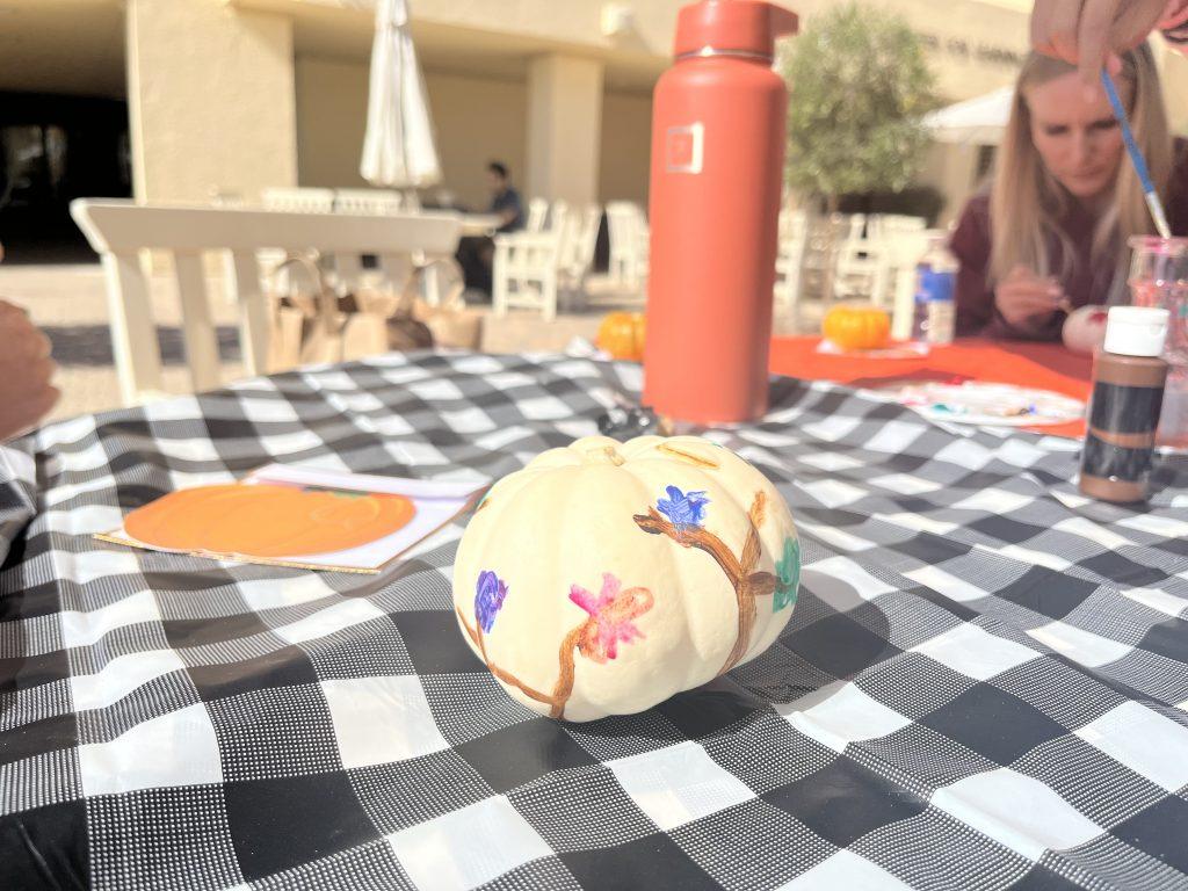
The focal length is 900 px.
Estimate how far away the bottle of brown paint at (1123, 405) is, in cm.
91.8
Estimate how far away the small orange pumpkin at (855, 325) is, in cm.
183.6
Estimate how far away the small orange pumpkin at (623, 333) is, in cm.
176.9
